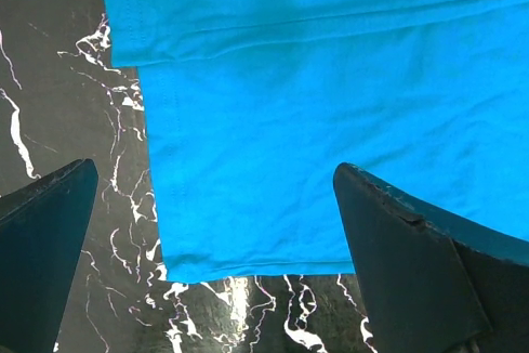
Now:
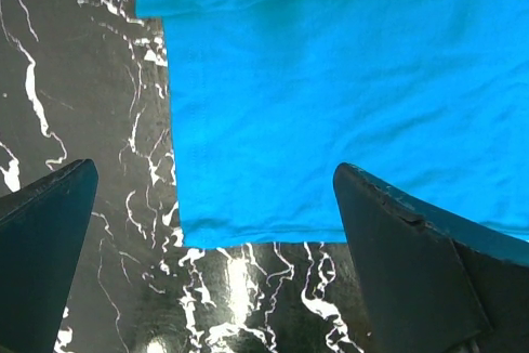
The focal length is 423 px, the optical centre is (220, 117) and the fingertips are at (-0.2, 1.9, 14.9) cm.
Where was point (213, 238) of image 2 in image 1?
[195, 273]
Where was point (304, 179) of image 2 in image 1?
[280, 214]
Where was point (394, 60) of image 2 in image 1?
[359, 102]
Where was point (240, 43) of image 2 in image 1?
[213, 89]
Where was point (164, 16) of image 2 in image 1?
[139, 66]
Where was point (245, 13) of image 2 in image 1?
[215, 61]
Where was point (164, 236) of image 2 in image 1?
[149, 271]
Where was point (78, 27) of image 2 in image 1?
[59, 76]
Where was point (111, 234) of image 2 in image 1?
[98, 270]
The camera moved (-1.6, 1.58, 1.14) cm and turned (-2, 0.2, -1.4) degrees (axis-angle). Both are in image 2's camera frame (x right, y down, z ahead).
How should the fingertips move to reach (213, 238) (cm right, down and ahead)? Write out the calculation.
In image 1: (195, 273)
Lens distortion: small
Corrected for the turn = (195, 273) rotated by (2, -0.2, 1.4) degrees = (190, 256)
Shift in x = 190 - 213 = -23 px
Pixels from centre = 190 - 220 = -30 px
Depth = (focal length * move right - pixels from centre * move ahead) / shift = (423 * (-1.6) - (-30) * 1.14) / (-23) = (-676.8 - (-34.2)) / (-23) = -642.6 / (-23) = 27.9 cm
Right of the camera = (x - centre x) * depth / focal length = (213 - 220) * 27.9 / 423 = -0.5 cm
Down from the camera = (y - centre y) * depth / focal length = (238 - 117) * 27.9 / 423 = 8.0 cm
Offset = (right, down, depth) - fingertips = (-0.5, 8.0, 27.9) - (-0.2, 1.9, 14.9) = (-0.3, 6.1, 13.0) cm
Between the fingers? no
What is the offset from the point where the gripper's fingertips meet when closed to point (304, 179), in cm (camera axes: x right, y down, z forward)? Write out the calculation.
In image 1: (280, 214)
Lens distortion: small
Corrected for the turn = (280, 214) rotated by (2, -0.2, 1.4) degrees = (276, 200)
Shift in x = 276 - 304 = -28 px
Pixels from centre = 276 - 220 = 56 px
Depth = (focal length * move right - pixels from centre * move ahead) / shift = (423 * (-1.6) - 56 * 1.14) / (-28) = (-676.8 - 63.84) / (-28) = -740.64 / (-28) = 26.5 cm
Right of the camera = (x - centre x) * depth / focal length = (304 - 220) * 26.5 / 423 = 5.3 cm
Down from the camera = (y - centre y) * depth / focal length = (179 - 117) * 26.5 / 423 = 3.9 cm
Offset = (right, down, depth) - fingertips = (5.3, 3.9, 26.5) - (-0.2, 1.9, 14.9) = (5.5, 2.0, 11.6) cm
Between the fingers? no
